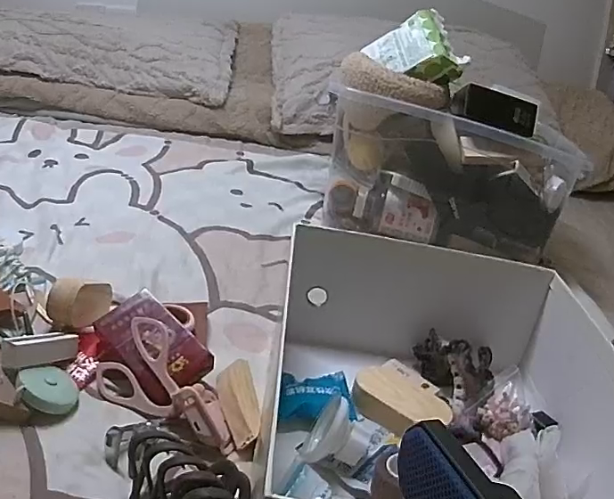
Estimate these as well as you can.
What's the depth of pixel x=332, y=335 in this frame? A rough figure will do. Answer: 52 cm
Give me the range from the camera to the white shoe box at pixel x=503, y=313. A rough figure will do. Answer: 51 cm
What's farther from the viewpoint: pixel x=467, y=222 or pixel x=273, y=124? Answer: Pixel x=273, y=124
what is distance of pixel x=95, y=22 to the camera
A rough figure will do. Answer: 112 cm
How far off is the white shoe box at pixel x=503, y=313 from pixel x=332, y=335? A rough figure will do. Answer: 17 cm
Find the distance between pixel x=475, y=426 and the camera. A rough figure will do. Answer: 45 cm
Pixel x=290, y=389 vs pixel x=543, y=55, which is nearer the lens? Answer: Pixel x=290, y=389
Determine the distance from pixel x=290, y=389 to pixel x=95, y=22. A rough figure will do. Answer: 104 cm
